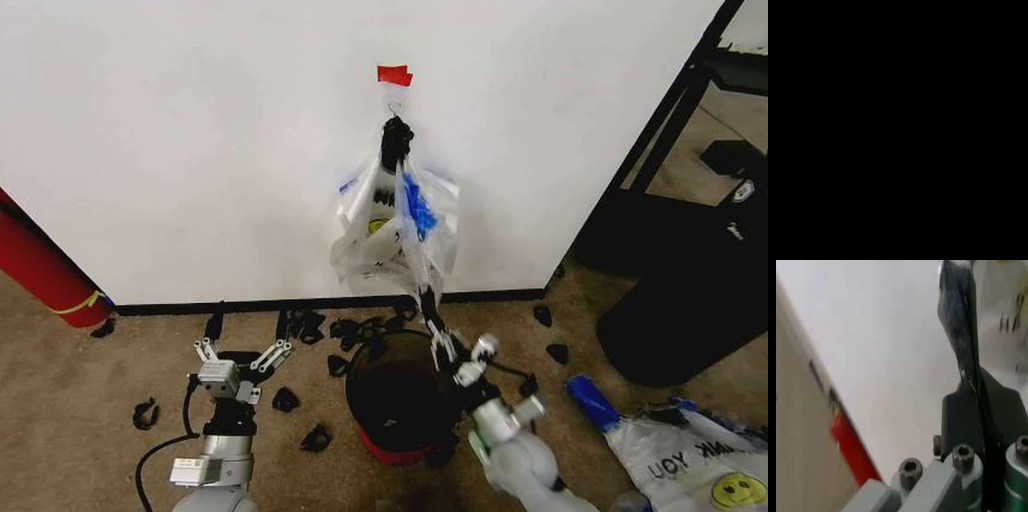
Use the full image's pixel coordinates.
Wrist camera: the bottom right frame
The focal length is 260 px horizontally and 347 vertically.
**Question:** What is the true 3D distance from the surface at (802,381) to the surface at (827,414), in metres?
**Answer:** 0.268 m

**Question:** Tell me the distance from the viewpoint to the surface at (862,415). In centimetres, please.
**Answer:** 90.8 cm

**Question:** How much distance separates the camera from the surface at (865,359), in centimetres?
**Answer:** 77.3 cm

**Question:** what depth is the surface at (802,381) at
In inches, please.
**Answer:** 86.1 in

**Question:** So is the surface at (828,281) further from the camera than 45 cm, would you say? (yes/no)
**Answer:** yes

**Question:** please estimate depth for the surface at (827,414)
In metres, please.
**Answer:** 2.219 m

